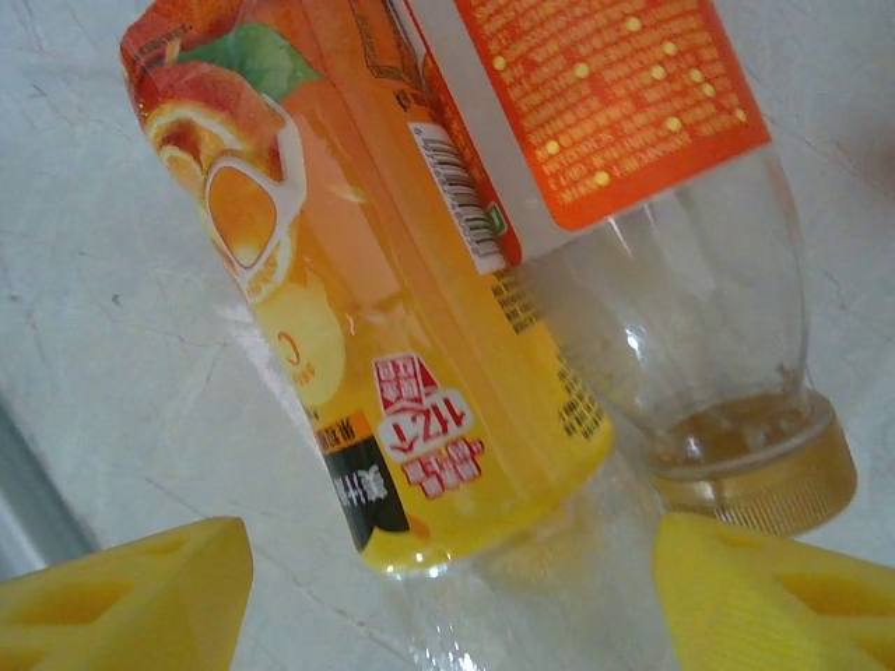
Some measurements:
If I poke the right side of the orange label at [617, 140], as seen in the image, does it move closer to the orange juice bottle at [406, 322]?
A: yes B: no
A
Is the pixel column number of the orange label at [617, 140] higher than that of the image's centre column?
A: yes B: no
A
